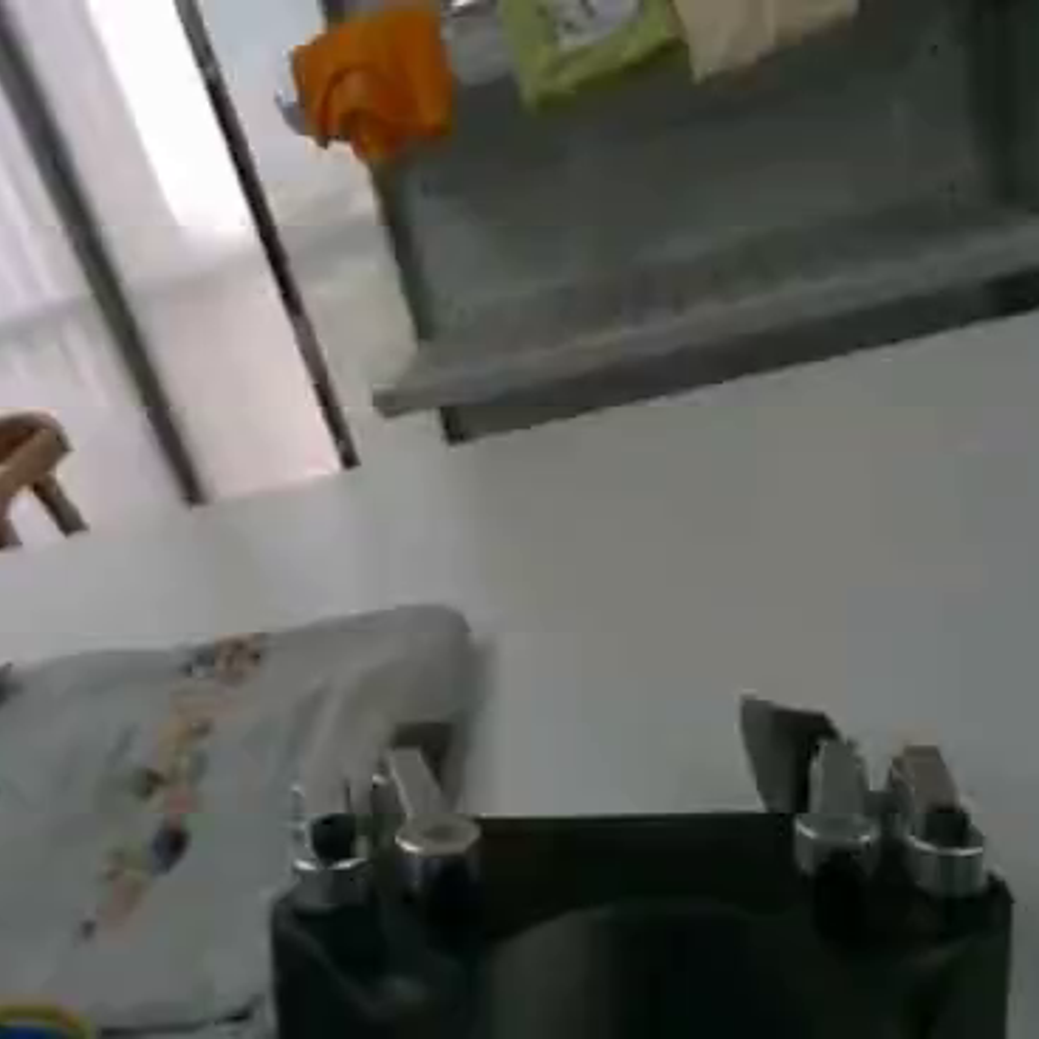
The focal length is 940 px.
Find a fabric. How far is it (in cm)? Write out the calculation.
Pixel: (371, 74)
Opposite edges: (300, 106), (449, 71)
Span in the image = √((449 - 300)² + (106 - 71)²) = 153 px
Real span ≈ 18.7 cm
Distance = focal length × real span / span in the image = 940 × 18.7 / 153 = 114.9 cm
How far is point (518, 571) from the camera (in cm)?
45.5
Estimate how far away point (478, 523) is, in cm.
53.1
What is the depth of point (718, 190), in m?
1.452
